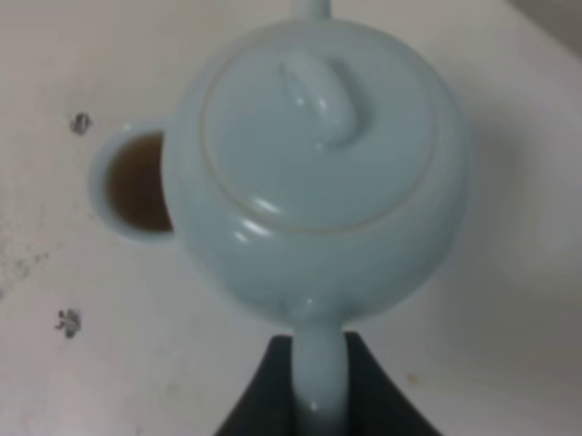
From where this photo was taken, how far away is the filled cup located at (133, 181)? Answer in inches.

It's about 9.2in away.

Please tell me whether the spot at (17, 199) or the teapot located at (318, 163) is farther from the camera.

the spot at (17, 199)

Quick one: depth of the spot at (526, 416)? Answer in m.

The camera is 0.238m from the spot at (526, 416).

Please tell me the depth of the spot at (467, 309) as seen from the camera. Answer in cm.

Around 25.0cm.

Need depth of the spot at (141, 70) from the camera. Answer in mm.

I'd say 282mm.

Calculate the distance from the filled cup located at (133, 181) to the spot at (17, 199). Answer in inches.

It comes to 2.8in.

